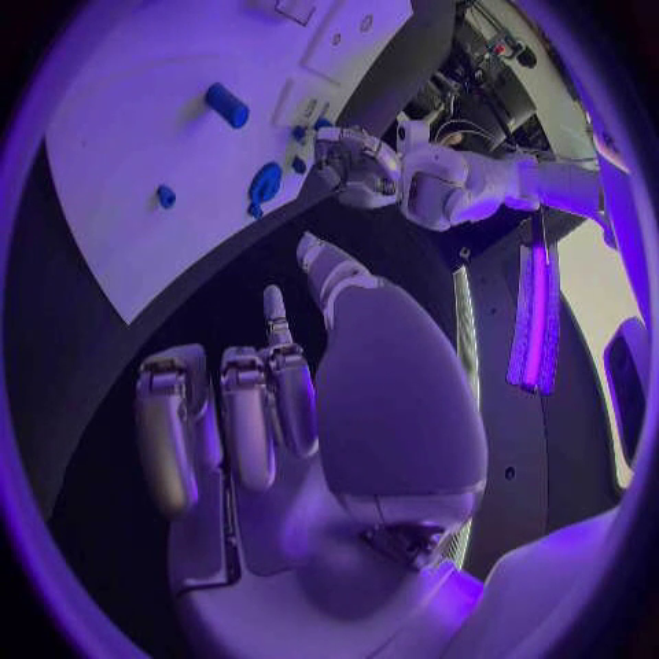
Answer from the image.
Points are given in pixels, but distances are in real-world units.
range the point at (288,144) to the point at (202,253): 18.3 centimetres
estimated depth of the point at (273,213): 37.4 centimetres
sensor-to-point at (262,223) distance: 36.1 centimetres
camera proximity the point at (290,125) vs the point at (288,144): the point at (290,125)
